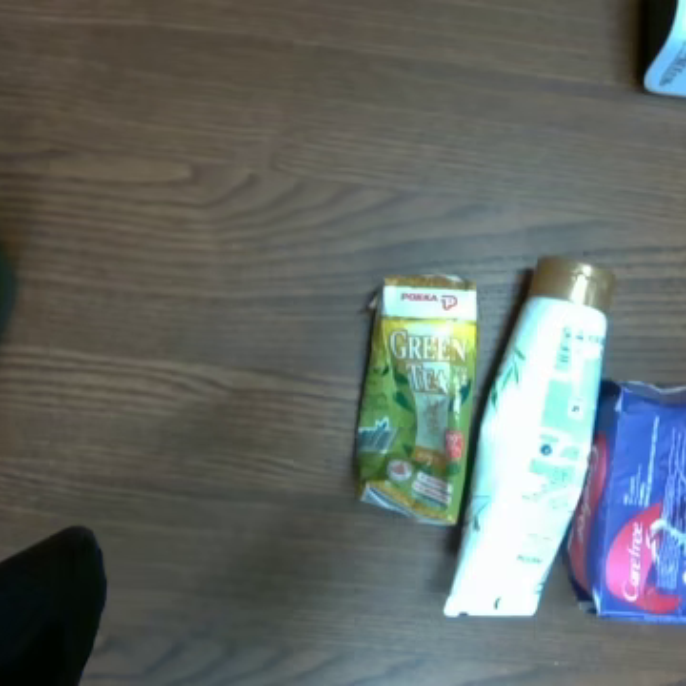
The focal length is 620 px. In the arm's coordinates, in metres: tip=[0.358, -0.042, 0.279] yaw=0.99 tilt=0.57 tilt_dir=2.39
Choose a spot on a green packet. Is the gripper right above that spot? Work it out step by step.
Green packet: pixel (412, 427)
Going straight down, the gripper lands at: (365, 451)
Gap right in the picture ≈ 0.025 m
Gap up in the picture ≈ 0.014 m
Picture right, in the arm's axes = (cos(yaw), sin(yaw)) = (cos(0.99), sin(0.99)) = (0.549, 0.836)
Picture up, in the arm's axes = (-sin(yaw), cos(yaw)) = (-0.836, 0.549)
Move = gap right × picture right + gap up × picture up = 0.025 × (0.549, 0.836) + 0.014 × (-0.836, 0.549) = (0.002, 0.029) m
Target = tip + move = (0.358, -0.042) + (0.002, 0.029) = (0.360, -0.013) m
Length of the move = √(0.002² + 0.029²) = 0.029 m
Lined up (within 0.02 m)? 0.029 ≥ 0.02, so no
